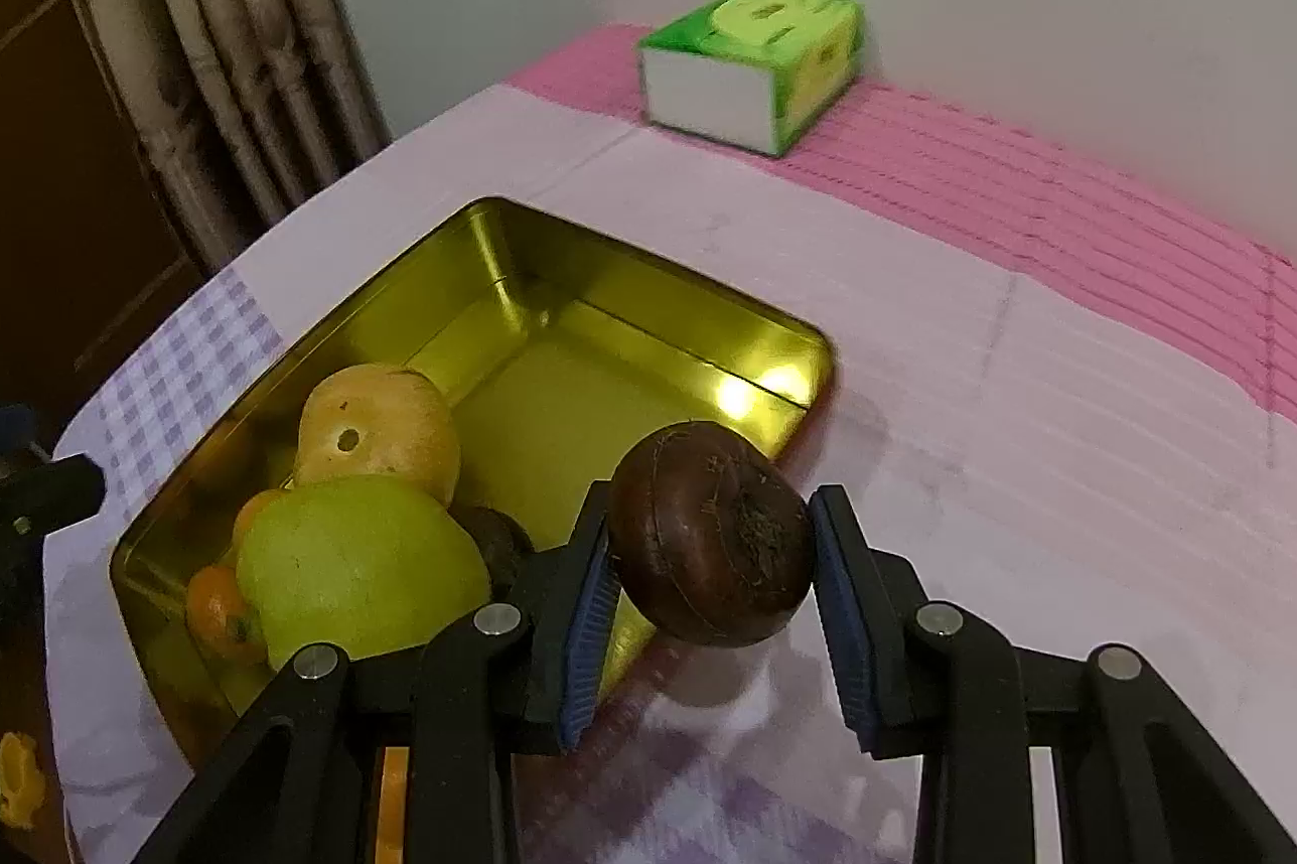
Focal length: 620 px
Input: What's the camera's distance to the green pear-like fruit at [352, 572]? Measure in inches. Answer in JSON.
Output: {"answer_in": 4.5}
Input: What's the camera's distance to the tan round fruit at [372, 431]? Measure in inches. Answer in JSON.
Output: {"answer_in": 7.0}
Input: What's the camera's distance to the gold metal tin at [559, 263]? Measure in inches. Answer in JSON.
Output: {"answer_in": 10.1}
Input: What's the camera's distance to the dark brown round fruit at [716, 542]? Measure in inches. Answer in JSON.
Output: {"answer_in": 3.7}
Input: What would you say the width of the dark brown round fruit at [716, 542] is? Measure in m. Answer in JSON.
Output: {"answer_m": 0.041}
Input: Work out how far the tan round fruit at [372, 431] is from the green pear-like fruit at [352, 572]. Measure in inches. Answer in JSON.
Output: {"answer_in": 2.9}
